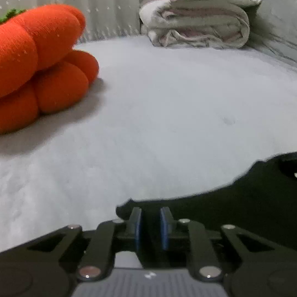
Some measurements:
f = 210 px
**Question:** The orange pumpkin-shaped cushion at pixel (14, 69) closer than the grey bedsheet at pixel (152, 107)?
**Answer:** Yes

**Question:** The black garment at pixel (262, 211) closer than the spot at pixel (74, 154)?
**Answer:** Yes

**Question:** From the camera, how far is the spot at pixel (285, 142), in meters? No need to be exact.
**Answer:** 0.30m

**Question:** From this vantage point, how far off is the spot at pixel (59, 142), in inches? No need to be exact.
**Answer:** 12in

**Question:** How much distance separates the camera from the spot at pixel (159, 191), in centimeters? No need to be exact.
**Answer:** 23cm

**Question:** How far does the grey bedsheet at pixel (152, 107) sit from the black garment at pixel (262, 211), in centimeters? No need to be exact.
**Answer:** 28cm

